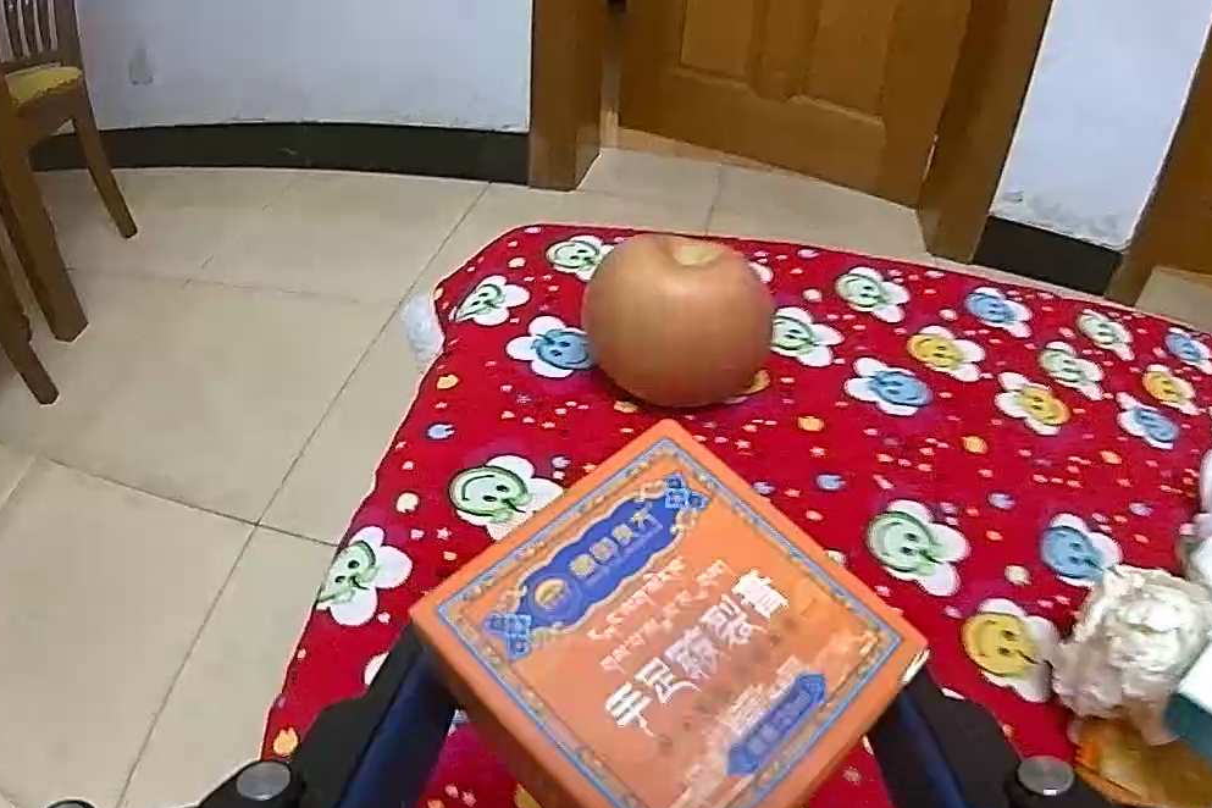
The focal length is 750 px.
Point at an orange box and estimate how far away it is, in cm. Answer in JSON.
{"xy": [668, 662], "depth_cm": 8.2}
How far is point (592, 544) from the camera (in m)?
0.089
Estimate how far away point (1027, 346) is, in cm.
35.5
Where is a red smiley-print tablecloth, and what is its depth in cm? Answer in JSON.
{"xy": [942, 411], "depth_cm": 31.3}
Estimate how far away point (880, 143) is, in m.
1.587
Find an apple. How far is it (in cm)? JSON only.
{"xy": [676, 320], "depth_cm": 27.2}
